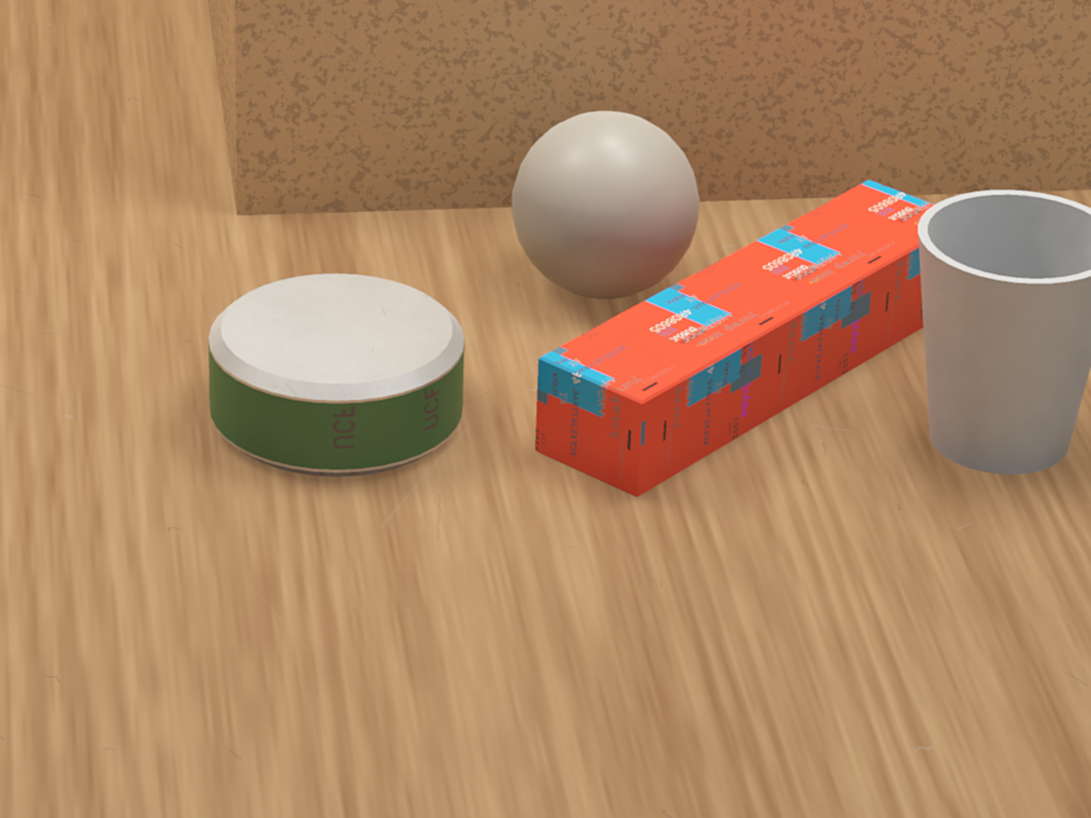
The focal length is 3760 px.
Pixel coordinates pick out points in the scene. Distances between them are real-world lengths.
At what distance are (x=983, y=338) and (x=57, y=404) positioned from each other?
0.31 metres

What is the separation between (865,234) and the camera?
1.32 meters

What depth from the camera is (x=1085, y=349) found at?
1.23 meters

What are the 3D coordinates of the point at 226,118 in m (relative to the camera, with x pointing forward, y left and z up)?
(1.447, 0.122, 0.112)

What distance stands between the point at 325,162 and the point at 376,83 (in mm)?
37

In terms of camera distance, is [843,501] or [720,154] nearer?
[843,501]

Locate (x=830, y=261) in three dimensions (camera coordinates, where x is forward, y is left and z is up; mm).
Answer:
(1302, -99, 51)

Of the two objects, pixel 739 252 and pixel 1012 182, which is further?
pixel 1012 182

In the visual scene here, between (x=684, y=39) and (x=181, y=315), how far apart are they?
0.21 m

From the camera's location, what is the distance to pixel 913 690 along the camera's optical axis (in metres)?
1.14

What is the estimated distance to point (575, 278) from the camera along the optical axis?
4.346 ft

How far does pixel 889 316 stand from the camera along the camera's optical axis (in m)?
1.32

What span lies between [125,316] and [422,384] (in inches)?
5.86

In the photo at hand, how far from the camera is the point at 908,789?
109.2cm

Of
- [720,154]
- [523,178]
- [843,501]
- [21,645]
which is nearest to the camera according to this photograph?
[21,645]

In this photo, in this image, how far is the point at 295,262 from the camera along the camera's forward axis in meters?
1.37

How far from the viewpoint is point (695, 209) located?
52.41 inches
